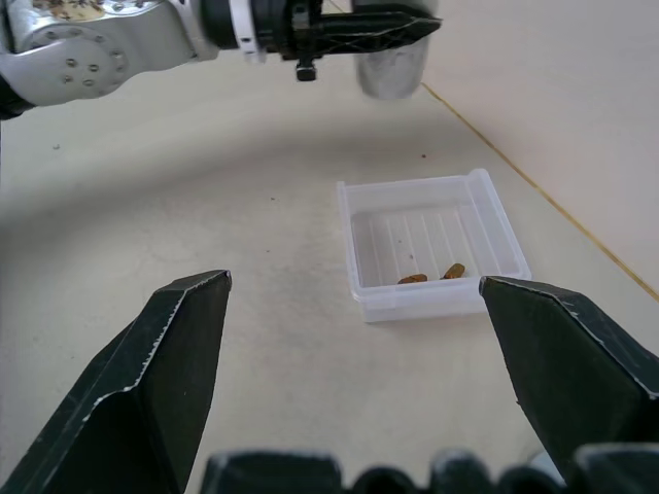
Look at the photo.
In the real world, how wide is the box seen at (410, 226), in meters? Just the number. 0.108
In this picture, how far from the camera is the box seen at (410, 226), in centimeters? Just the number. 28.3
